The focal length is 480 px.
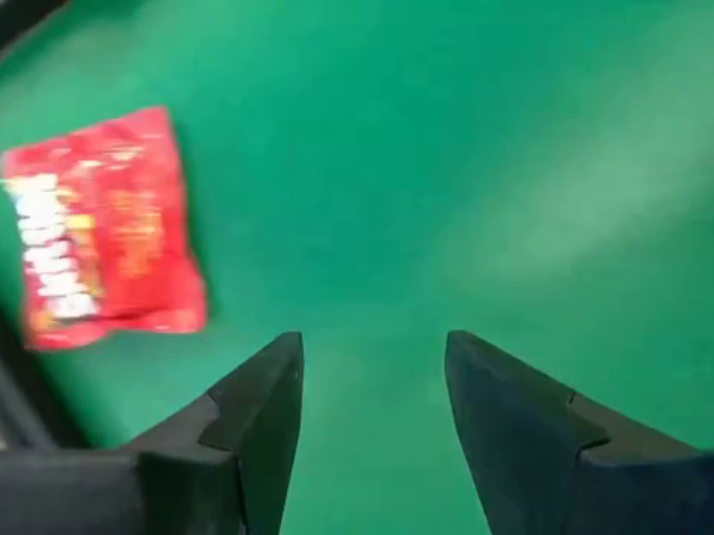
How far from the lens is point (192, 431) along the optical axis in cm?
6.1

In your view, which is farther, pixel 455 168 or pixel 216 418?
pixel 455 168

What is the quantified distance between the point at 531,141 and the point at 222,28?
0.405 feet

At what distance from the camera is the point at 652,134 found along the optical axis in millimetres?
178

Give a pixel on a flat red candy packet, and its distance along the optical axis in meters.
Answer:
(101, 225), 0.169 meters

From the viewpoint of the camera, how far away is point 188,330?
181 millimetres

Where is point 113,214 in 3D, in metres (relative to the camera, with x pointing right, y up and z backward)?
(-0.088, 0.019, -0.170)

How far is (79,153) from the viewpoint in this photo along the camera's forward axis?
172 mm

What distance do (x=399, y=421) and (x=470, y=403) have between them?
9.9 cm

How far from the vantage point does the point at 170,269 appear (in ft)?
0.580

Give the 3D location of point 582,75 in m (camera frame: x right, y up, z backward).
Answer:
(0.082, 0.070, -0.178)

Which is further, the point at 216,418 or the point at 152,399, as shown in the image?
the point at 152,399

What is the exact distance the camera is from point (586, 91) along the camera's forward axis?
178 mm

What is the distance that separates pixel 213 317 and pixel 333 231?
5.8 centimetres

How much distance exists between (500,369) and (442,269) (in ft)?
0.325

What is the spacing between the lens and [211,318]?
0.609 feet

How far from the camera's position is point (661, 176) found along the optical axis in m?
0.178
